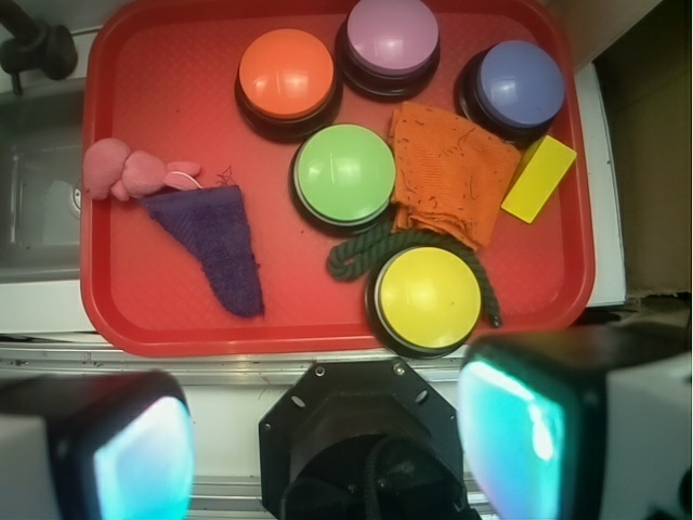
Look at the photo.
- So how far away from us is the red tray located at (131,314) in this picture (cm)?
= 28.6
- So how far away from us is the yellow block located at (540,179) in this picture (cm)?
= 29.2
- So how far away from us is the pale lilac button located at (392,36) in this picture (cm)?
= 26.9
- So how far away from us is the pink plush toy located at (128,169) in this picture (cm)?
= 26.2
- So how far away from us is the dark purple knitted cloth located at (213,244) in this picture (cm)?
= 27.7
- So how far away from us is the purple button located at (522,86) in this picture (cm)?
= 27.7
